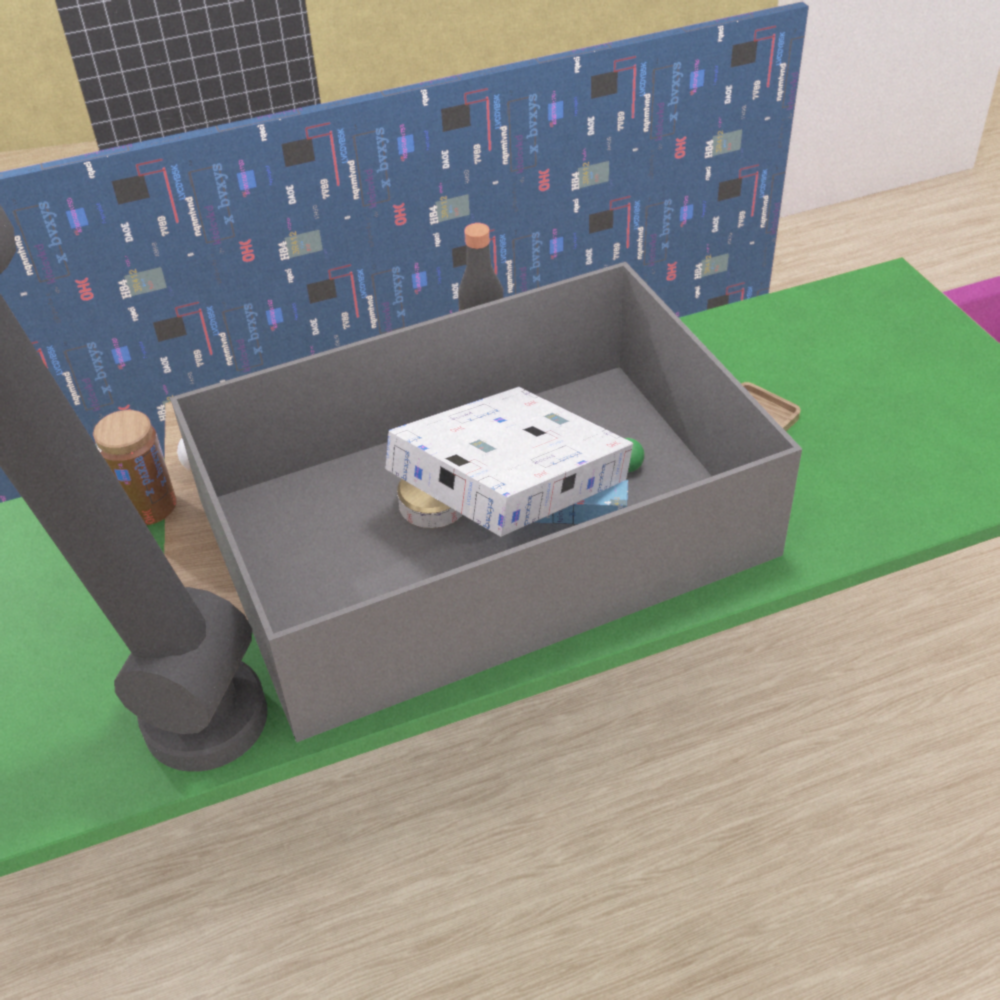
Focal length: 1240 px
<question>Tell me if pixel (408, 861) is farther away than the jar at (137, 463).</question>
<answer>Yes.</answer>
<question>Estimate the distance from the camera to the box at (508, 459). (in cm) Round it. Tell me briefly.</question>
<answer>The camera is 139 cm from the box at (508, 459).</answer>
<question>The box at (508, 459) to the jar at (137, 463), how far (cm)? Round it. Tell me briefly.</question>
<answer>approx 44 cm</answer>
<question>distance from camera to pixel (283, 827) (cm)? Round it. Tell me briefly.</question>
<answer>Approximately 225 cm.</answer>
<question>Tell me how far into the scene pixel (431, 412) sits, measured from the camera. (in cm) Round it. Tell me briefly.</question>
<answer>Roughly 162 cm from the viewpoint.</answer>
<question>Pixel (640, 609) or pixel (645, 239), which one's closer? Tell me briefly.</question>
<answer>That would be pixel (640, 609).</answer>
